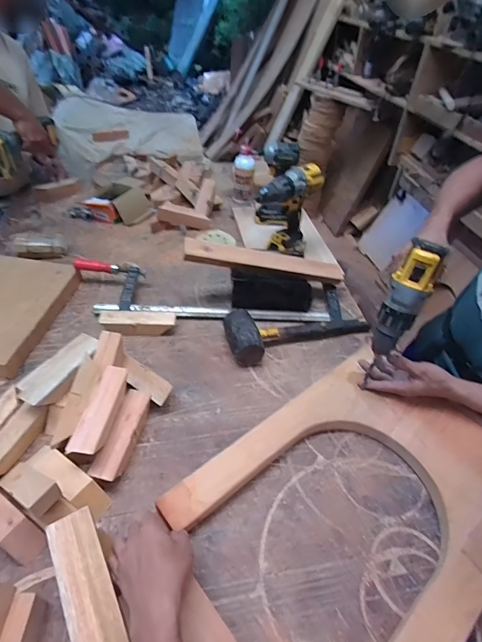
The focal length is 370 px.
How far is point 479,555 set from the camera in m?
0.519

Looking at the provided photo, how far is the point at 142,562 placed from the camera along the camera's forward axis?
40.3cm

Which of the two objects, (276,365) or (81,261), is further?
(81,261)

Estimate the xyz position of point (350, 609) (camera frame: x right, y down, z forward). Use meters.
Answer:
(0.146, 0.384, 0.489)

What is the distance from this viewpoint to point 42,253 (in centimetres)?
96.9

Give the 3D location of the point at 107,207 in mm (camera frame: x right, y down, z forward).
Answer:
(-403, -342, 1109)

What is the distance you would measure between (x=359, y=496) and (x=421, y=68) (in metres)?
2.149

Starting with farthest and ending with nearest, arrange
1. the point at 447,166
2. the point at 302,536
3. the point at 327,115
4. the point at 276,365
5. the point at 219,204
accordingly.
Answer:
1. the point at 327,115
2. the point at 447,166
3. the point at 219,204
4. the point at 276,365
5. the point at 302,536

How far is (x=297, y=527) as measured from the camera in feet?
1.831

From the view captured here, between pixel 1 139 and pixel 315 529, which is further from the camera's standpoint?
pixel 1 139

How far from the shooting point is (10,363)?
0.703 m

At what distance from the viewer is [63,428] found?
0.610m

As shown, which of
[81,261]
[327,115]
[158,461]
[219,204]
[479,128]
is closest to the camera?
[158,461]

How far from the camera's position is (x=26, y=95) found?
118.9 cm

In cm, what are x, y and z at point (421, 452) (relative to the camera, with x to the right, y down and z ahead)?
(30.5, 22.2, 62.3)

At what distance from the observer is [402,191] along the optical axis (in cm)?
198.3

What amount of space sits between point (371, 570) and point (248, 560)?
6.89 inches

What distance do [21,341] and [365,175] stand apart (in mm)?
2402

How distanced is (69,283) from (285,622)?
0.792 meters

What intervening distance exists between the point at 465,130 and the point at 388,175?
2.015ft

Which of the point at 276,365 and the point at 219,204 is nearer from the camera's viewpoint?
the point at 276,365

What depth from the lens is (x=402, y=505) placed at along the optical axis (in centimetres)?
59.0

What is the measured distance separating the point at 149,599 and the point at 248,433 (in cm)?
30.4
